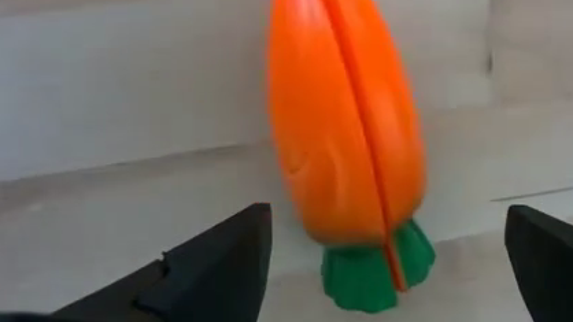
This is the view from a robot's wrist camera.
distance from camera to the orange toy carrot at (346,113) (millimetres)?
about 97 mm
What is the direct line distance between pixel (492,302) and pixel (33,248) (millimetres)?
about 155 mm
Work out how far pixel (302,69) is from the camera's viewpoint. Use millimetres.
about 100 mm
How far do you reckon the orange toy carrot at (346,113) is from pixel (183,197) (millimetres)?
about 66 mm
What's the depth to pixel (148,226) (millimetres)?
about 144 mm
